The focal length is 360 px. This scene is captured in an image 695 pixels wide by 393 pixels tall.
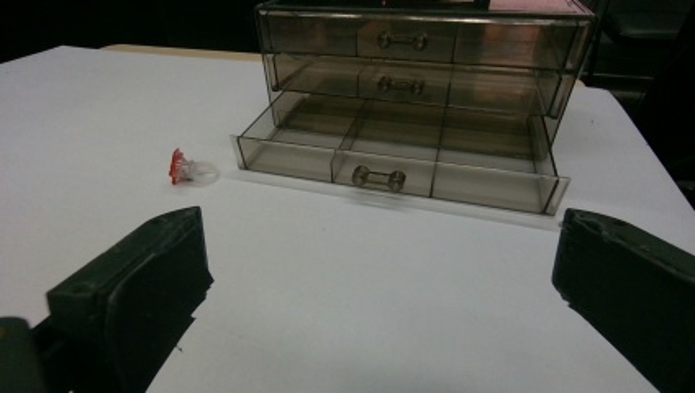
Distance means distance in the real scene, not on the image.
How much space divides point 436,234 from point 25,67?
0.629 meters

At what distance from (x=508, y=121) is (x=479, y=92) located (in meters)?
0.082

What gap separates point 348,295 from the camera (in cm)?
18.6

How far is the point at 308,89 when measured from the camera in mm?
303

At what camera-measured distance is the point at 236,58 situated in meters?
0.605

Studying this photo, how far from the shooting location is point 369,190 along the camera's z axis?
25.5 cm

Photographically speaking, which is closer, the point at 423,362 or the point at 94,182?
the point at 423,362

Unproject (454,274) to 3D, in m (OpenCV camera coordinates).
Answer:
(0.059, 0.043, 0.195)

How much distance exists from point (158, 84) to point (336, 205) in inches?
13.25

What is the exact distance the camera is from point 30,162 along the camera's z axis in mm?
300

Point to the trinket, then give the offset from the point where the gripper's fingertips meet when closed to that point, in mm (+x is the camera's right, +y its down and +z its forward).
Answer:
(184,167), offset (-132, -28, 157)

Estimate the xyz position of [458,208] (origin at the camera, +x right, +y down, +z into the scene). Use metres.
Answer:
(0.074, 0.009, 0.237)

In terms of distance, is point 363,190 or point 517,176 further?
point 363,190

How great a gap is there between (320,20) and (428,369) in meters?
0.243

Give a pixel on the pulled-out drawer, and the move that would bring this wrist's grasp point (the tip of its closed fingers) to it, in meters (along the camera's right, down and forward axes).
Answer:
(394, 161), offset (0.021, -0.029, 0.116)

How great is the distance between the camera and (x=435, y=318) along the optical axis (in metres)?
0.174

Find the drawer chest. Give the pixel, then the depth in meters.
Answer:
(422, 74), 0.266 meters

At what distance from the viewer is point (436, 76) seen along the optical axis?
26.3cm

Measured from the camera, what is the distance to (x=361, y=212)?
239 mm

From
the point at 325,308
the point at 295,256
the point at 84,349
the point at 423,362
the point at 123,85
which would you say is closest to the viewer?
the point at 84,349
